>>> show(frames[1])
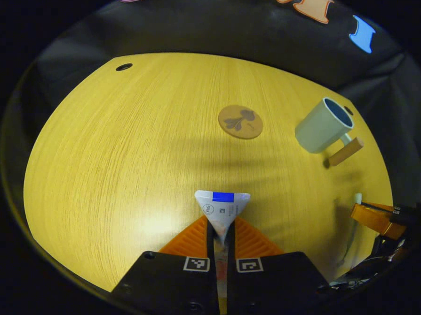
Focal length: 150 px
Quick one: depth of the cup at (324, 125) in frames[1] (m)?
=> 0.182 metres
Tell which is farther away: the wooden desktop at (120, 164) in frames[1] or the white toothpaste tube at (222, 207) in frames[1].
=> the wooden desktop
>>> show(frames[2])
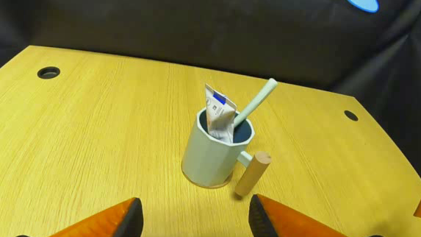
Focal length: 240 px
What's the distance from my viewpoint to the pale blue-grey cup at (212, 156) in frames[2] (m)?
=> 0.267 metres
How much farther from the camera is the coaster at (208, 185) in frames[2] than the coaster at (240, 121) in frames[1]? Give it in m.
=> 0.068 metres
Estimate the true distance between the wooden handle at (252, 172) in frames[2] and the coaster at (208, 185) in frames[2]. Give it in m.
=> 0.086 metres
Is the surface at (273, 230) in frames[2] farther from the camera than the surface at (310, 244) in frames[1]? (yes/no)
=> no
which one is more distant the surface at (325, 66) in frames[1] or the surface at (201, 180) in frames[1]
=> the surface at (325, 66) in frames[1]
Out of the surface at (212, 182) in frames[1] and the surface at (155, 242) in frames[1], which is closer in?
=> the surface at (155, 242) in frames[1]
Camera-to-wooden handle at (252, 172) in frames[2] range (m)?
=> 0.259 metres
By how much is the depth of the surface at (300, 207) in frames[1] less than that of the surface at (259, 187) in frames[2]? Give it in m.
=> 0.160 metres
